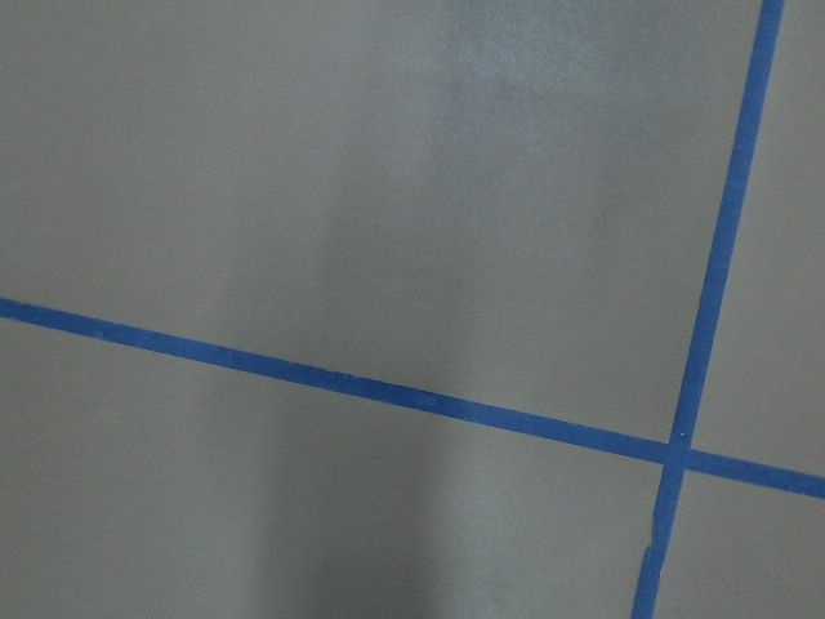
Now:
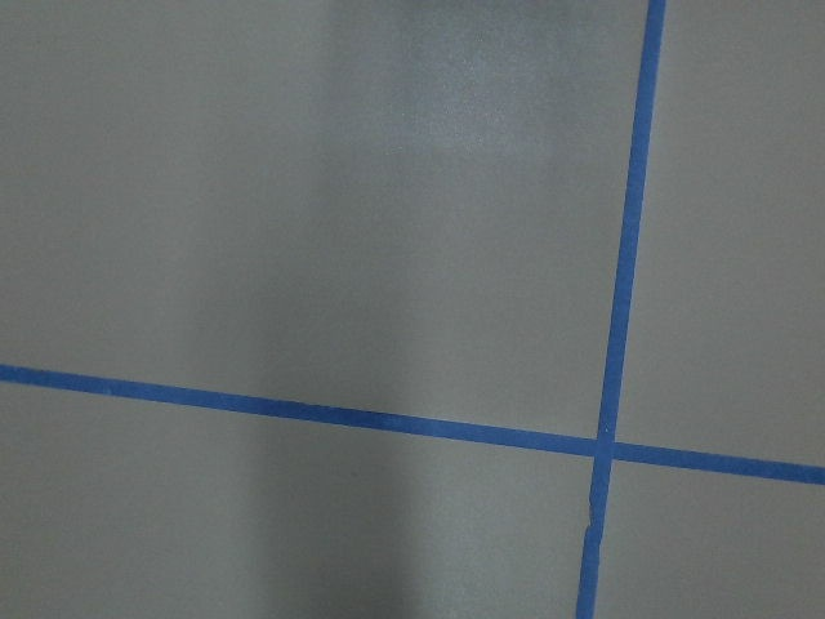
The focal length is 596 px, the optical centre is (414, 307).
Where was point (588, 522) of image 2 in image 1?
[648, 541]
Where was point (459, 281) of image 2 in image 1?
[520, 241]
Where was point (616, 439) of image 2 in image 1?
[692, 446]
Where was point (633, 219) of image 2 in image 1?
[739, 184]
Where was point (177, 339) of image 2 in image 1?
[183, 281]
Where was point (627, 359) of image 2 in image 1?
[715, 351]
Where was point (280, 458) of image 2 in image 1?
[291, 430]
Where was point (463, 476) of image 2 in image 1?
[504, 472]
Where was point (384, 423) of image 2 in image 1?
[416, 401]
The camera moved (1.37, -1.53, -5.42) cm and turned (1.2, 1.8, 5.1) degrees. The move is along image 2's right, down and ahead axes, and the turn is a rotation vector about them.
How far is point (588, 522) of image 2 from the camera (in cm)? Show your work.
In image 1: (648, 541)
Lens distortion: small
Without the rotation = (648, 541) rotated by (-1.2, -1.8, -5.1) degrees = (649, 532)
Parallax in x = 649 − 588 = 61 px
Pixels from centre = 649 − 414 = 235 px
Depth = (focal length × move right − pixels from centre × move ahead) / parallax = (596 × 1.37 − 235 × (-5.42)) / 61 = (816.52 − (-1273.7)) / 61 = 2090.22 / 61 = 34.3 cm
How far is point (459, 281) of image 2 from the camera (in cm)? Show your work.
In image 1: (520, 241)
Lens distortion: small
Without the rotation = (520, 241) rotated by (-1.2, -1.8, -5.1) degrees = (495, 246)
Parallax in x = 495 − 459 = 36 px
Pixels from centre = 495 − 414 = 81 px
Depth = (focal length × move right − pixels from centre × move ahead) / parallax = (596 × 1.37 − 81 × (-5.42)) / 36 = (816.52 − (-439.02)) / 36 = 1255.54 / 36 = 34.9 cm
